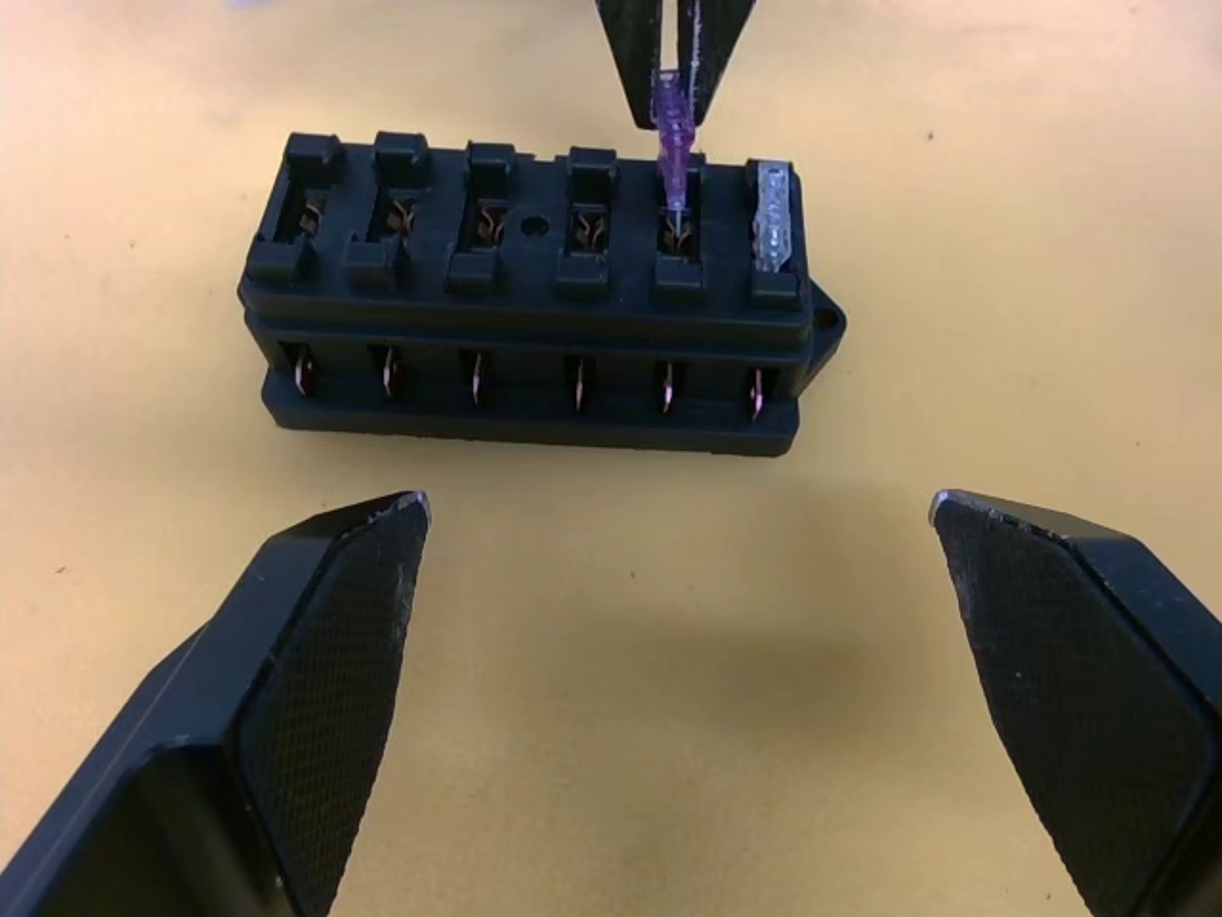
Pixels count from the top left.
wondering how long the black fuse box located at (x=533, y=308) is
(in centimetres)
I'd put the black fuse box located at (x=533, y=308) at 10.0 cm.
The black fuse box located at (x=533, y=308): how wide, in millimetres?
I'd estimate 47 mm.
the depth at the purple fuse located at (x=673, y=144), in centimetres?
Depth: 10.9 cm.
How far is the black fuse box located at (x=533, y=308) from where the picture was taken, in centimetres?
Its depth is about 11.3 cm.
